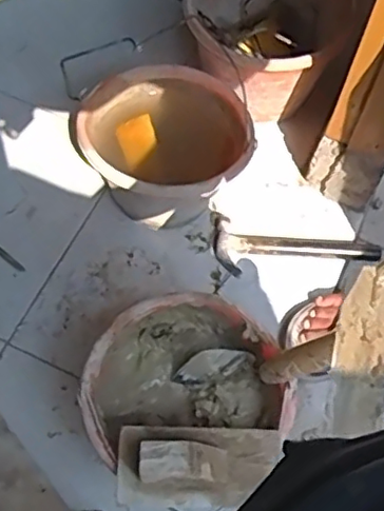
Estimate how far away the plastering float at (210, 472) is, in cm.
68.1
